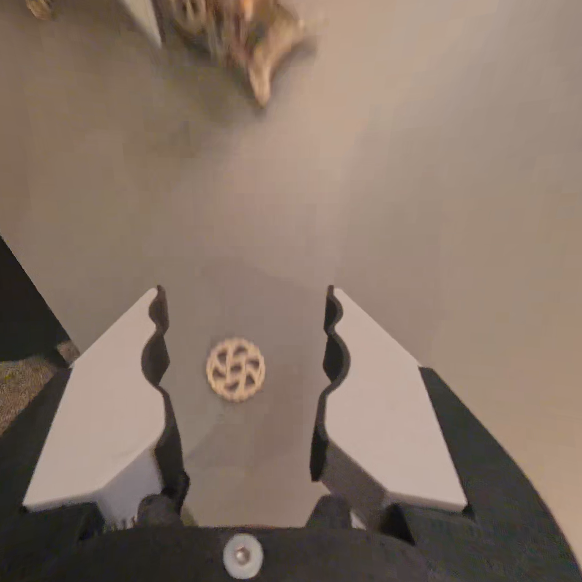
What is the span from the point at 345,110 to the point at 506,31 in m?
0.105

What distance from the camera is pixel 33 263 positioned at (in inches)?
6.94

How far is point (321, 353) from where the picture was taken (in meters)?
0.189

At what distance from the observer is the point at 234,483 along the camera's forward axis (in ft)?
0.566

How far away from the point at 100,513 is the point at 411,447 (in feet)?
0.202

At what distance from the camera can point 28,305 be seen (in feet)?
0.799

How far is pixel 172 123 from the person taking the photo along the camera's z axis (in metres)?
0.199

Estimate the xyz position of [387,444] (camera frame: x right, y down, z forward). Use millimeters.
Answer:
(19, 32, 71)

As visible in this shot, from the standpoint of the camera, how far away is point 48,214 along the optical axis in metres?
0.181

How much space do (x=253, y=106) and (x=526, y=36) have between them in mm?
163

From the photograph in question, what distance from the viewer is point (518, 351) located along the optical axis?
20.2cm

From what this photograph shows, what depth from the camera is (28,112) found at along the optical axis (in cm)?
18.9

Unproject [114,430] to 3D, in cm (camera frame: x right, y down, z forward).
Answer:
(-3.8, 3.0, 6.6)

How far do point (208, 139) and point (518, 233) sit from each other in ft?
0.600

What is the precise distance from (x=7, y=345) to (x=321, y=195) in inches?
11.05

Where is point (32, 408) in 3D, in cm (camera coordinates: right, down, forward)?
(-5.9, 2.6, 6.8)

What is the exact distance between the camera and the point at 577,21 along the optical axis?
236mm
